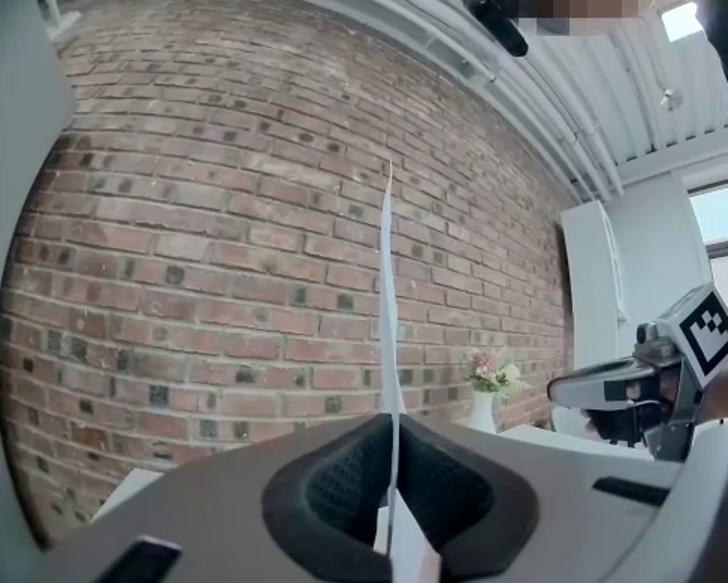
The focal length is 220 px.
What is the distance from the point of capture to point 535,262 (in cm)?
99.3

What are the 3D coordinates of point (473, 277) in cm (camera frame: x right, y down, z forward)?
(38.6, -5.4, 74.7)

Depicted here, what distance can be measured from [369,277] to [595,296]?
4.359 ft

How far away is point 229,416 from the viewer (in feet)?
1.31

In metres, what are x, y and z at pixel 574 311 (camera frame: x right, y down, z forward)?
(1.236, 0.106, 1.006)

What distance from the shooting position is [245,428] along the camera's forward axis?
40.5 centimetres

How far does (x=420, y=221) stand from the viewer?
2.227ft

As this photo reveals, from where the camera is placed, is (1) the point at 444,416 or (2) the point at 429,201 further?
(2) the point at 429,201

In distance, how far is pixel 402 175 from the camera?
26.81 inches

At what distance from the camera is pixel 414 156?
0.72 m

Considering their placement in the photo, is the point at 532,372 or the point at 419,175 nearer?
the point at 419,175

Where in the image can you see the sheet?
[389,299]

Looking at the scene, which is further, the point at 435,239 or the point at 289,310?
the point at 435,239

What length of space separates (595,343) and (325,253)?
1.45 m

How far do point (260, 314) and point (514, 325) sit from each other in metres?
0.93

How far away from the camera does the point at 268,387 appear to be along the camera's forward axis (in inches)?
17.34

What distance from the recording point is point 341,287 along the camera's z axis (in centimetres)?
54.2

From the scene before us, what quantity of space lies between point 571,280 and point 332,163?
145.1 centimetres
